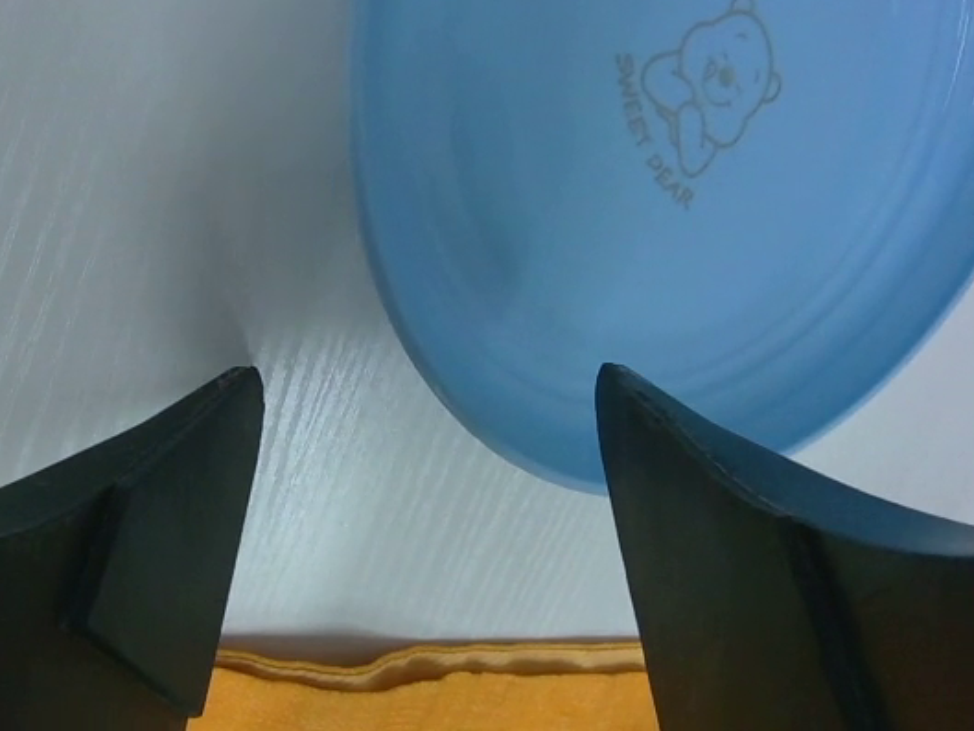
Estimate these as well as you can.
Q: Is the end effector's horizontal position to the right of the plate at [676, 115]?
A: No.
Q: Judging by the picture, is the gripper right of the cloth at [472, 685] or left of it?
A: Left.
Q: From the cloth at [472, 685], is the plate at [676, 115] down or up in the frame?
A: Up.
